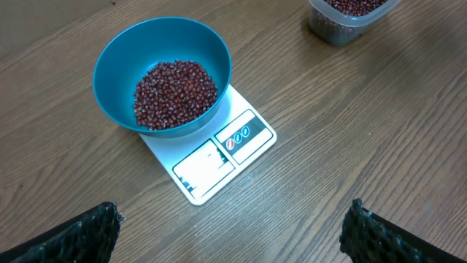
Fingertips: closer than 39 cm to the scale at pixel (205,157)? Yep.
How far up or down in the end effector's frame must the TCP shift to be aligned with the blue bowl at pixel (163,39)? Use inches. Up 1.6 in.
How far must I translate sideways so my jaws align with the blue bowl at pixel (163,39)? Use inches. Left 4.0 in.
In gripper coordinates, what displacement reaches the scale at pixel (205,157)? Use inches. Left 1.6 in, down 4.1 in and forward 8.2 in.
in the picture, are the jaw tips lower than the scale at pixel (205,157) Yep.
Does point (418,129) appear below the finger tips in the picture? Nope.
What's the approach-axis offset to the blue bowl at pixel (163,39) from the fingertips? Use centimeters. 29.1 cm.
